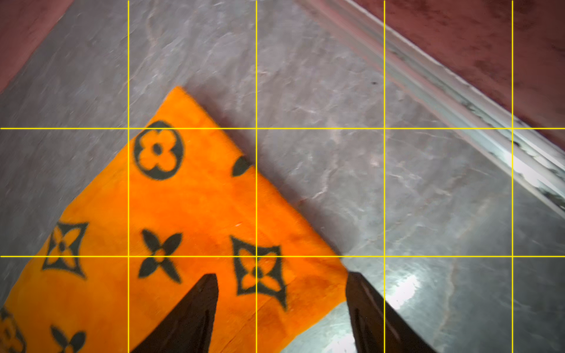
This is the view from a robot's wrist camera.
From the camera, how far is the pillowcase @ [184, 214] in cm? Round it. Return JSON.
{"value_cm": 20}

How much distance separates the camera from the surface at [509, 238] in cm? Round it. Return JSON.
{"value_cm": 15}

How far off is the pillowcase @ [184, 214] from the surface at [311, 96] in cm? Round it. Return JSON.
{"value_cm": 17}

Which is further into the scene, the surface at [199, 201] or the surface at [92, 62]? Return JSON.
{"value": "surface at [92, 62]"}

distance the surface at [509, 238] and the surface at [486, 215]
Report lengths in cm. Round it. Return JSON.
{"value_cm": 2}

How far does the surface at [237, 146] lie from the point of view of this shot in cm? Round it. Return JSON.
{"value_cm": 22}

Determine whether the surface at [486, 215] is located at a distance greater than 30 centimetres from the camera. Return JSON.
{"value": false}

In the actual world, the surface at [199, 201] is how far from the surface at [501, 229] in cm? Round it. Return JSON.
{"value_cm": 26}

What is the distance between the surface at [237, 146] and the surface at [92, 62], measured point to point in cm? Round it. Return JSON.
{"value_cm": 26}

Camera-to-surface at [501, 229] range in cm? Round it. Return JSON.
{"value_cm": 16}

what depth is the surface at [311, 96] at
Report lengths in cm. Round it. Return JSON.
{"value_cm": 20}

